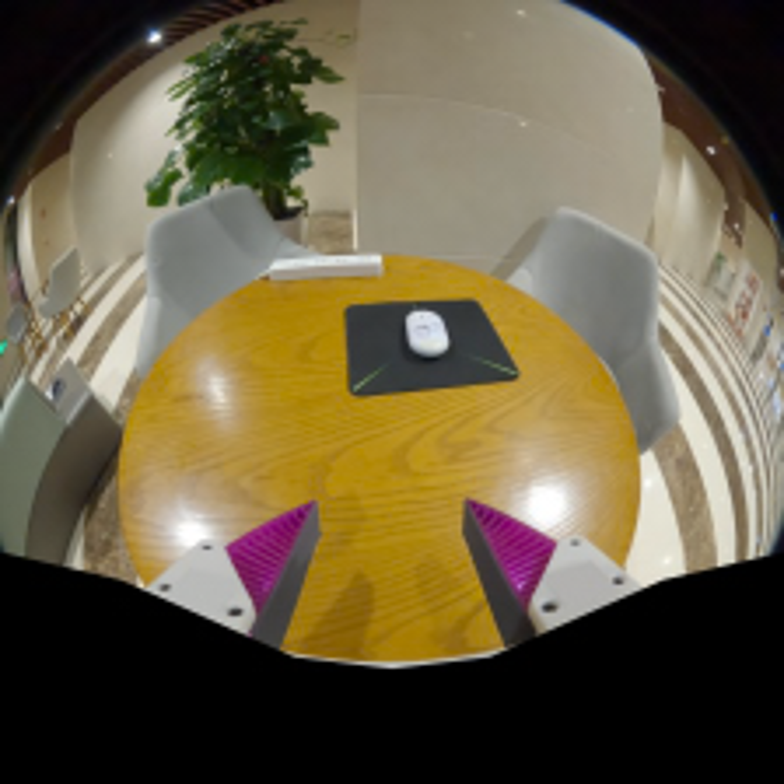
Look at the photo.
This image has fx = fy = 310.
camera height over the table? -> around 31.4 cm
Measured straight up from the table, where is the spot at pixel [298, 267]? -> around 2.7 cm
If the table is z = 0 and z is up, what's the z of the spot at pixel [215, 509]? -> around 0.0 cm
